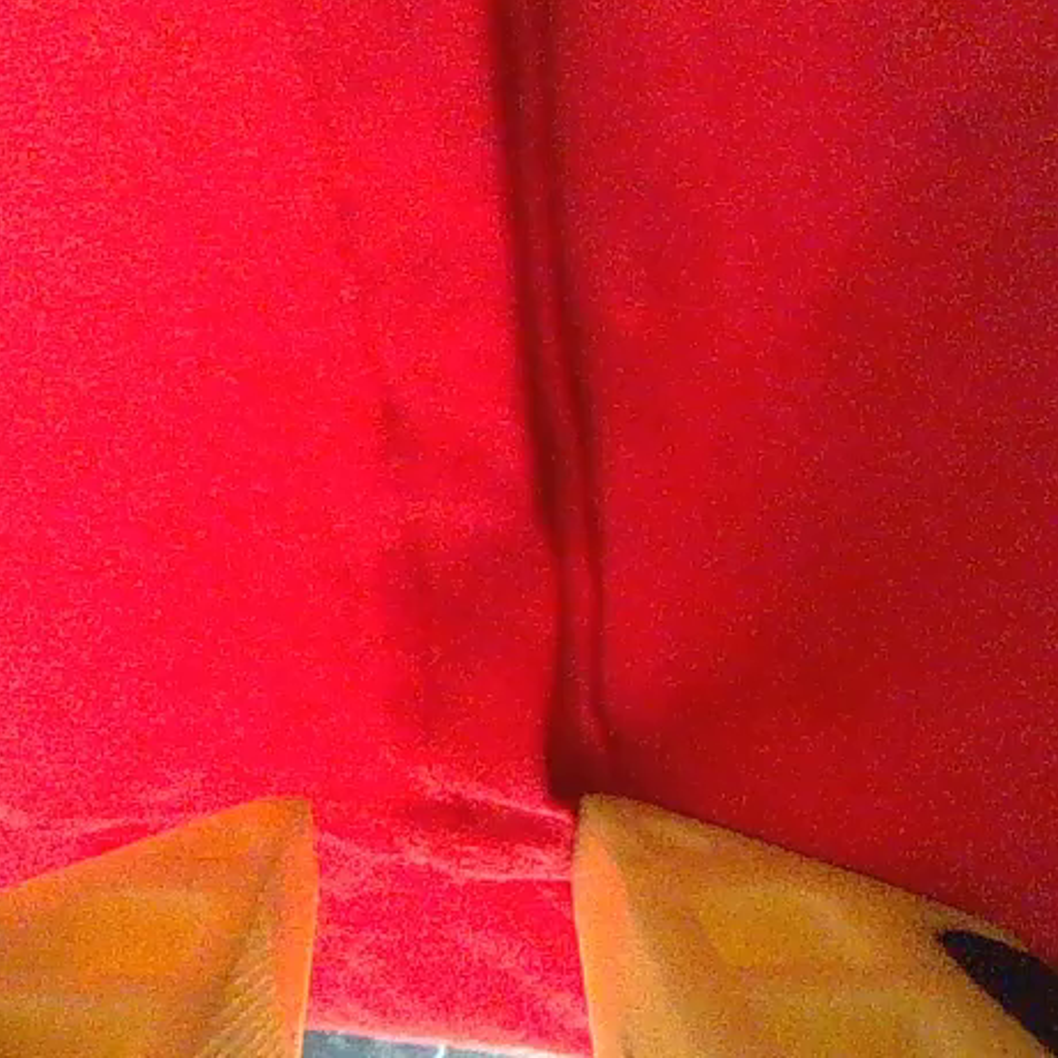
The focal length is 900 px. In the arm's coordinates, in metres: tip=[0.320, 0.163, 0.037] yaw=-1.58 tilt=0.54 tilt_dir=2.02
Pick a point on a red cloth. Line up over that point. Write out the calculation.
Red cloth: at (435, 396)
Going straight down, the gripper lands at: (497, 747)
Offset right in the picture ≈ -0.014 m
Offset up in the picture ≈ 0.036 m
Picture right, in the arm's axes = (cos(yaw), sin(yaw)) = (cos(-1.58), sin(-1.58)) = (-0.009, -1.000)
Picture up, in the arm's axes = (-sin(yaw), cos(yaw)) = (1.000, -0.009)
Move = offset right × picture right + offset up × picture up = -0.014 × (-0.009, -1.000) + 0.036 × (1.000, -0.009) = (0.036, 0.014) m
Goal = tip + move = (0.320, 0.163) + (0.036, 0.014) = (0.356, 0.177) m
Length of the move = √(0.036² + 0.014²) = 0.039 m
Lined up already (within 0.02 m)? 0.039 ≥ 0.02, so no
